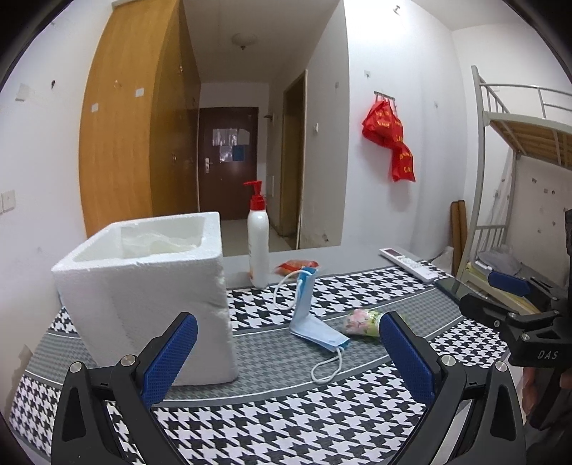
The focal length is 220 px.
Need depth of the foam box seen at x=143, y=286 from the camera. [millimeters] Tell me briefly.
Roughly 146 millimetres.
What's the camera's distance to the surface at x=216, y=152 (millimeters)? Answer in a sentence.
The camera is 3352 millimetres from the surface at x=216, y=152.
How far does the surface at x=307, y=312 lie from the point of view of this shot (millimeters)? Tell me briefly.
Roughly 328 millimetres.
